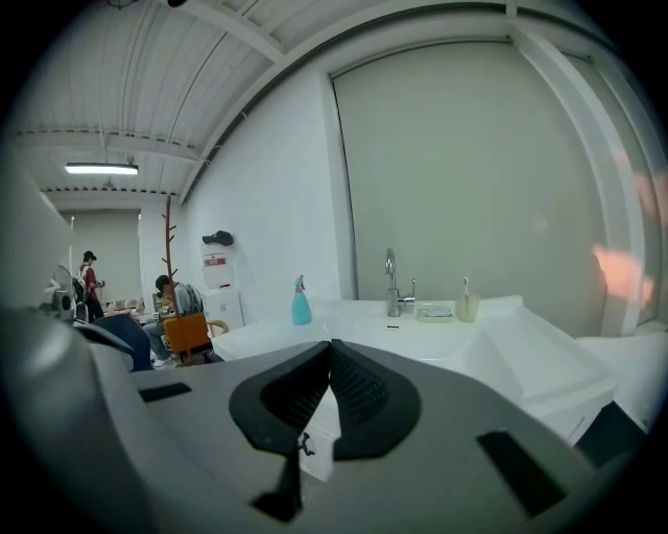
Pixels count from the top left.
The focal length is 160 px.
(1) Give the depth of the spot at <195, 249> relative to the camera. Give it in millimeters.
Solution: 2113 millimeters
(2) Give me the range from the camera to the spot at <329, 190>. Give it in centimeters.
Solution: 75.7 centimeters
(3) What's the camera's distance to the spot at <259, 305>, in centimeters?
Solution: 114.9 centimeters
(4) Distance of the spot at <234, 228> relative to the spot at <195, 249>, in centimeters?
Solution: 160.1 centimeters
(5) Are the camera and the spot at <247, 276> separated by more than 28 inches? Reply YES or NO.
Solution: YES
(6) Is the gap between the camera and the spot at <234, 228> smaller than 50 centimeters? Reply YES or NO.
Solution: NO
